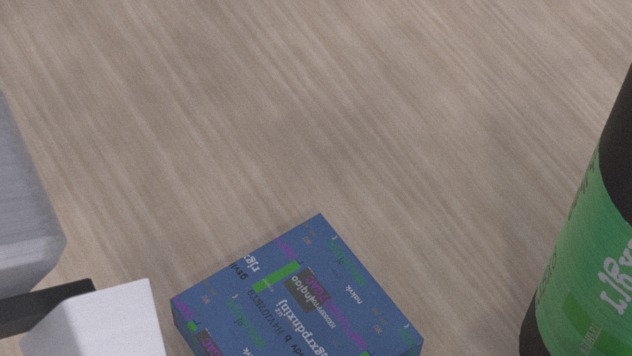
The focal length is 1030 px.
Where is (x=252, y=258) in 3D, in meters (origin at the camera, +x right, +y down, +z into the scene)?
(-0.031, 0.038, 0.496)

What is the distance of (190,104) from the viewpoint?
583 millimetres

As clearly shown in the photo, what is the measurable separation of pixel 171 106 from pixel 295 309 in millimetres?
160

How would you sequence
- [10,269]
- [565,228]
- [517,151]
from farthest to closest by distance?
1. [517,151]
2. [565,228]
3. [10,269]

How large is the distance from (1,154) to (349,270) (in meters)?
0.29

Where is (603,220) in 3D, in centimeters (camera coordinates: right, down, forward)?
(10.4, 1.5, 37.6)

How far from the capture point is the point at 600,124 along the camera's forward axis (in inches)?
22.93

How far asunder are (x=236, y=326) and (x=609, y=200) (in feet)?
0.61

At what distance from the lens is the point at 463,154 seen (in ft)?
1.86

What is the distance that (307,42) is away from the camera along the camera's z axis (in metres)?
0.61

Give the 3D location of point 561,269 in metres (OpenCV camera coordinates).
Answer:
(0.101, 0.038, 0.426)

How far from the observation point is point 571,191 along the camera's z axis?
0.56 metres

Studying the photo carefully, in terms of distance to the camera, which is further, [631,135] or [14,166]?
[631,135]

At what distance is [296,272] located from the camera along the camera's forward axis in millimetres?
492

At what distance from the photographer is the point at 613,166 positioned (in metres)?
0.36

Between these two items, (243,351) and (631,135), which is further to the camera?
(243,351)

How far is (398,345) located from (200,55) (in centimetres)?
22.4

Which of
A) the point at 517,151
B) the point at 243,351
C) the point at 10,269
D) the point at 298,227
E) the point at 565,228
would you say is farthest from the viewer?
the point at 517,151

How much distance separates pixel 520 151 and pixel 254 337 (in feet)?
0.63

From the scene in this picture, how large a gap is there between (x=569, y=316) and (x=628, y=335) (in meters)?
0.03

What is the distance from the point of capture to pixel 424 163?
1.851 ft

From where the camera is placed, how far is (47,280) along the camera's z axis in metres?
0.52

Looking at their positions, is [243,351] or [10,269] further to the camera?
[243,351]
